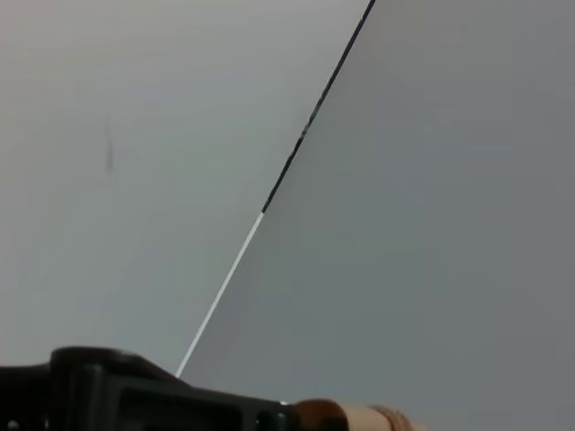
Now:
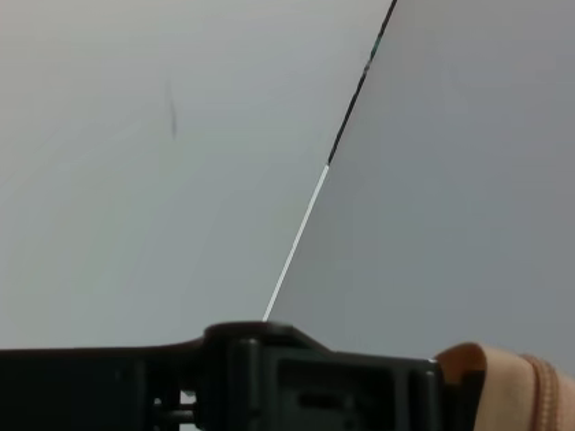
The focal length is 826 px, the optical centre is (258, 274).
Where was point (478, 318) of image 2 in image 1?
[383, 382]
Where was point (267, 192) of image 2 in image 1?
[196, 238]
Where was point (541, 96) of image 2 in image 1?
[462, 177]
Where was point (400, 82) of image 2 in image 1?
[335, 148]
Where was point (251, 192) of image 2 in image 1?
[179, 236]
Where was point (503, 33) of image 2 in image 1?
[434, 114]
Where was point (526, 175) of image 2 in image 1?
[441, 250]
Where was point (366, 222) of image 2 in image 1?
[288, 278]
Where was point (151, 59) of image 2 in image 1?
[93, 96]
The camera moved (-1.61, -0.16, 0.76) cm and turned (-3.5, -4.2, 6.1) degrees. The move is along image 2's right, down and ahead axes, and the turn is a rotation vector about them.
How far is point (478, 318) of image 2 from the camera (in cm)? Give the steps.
Match in image 1: (383, 382)
Lens distortion: small
Corrected for the turn = (383, 382) rotated by (3.5, 4.2, -6.1) degrees = (453, 315)
Parallax in x = 453 − 478 = -25 px
Pixels from centre = 453 − 258 = 195 px
Depth = (focal length × move right − pixels from centre × move ahead) / parallax = (826 × (-1.61) − 195 × 0.76) / (-25) = (-1329.86 − 148.2) / (-25) = -1478.06 / (-25) = 59.1 cm
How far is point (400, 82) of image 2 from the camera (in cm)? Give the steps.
Match in image 1: (335, 148)
Lens distortion: small
Corrected for the turn = (335, 148) rotated by (3.5, 4.2, -6.1) degrees = (381, 84)
Parallax in x = 381 − 400 = -19 px
Pixels from centre = 381 − 258 = 123 px
Depth = (focal length × move right − pixels from centre × move ahead) / parallax = (826 × (-1.61) − 123 × 0.76) / (-19) = (-1329.86 − 93.48) / (-19) = -1423.34 / (-19) = 74.9 cm
